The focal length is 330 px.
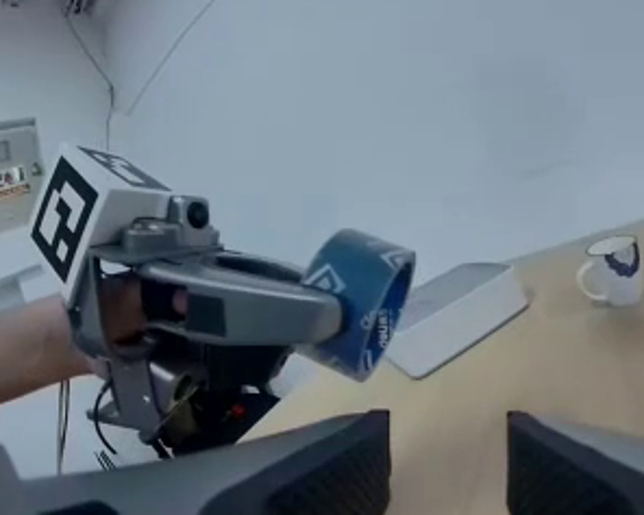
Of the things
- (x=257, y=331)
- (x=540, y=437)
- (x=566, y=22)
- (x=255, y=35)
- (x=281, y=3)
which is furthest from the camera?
(x=255, y=35)

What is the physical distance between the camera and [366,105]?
966 mm

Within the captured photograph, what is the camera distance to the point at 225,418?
5.237 ft

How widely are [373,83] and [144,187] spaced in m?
0.92

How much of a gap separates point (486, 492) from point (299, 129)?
1.15 m

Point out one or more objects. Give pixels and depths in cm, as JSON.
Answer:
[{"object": "blue roll", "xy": [357, 300], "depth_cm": 17.0}]

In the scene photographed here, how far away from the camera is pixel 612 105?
0.55 meters

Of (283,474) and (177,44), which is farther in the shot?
(177,44)

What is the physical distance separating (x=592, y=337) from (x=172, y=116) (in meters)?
1.87

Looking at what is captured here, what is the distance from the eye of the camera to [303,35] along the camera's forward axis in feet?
3.42

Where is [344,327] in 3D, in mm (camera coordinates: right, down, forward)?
(11, 36, 170)

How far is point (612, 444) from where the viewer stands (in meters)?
0.06

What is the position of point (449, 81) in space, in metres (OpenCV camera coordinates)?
(0.320, -0.494, 0.793)

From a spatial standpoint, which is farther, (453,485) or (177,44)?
(177,44)

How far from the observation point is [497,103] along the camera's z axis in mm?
730

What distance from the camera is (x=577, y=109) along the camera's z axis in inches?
23.84

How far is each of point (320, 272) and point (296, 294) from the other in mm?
26

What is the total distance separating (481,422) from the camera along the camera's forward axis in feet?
1.05
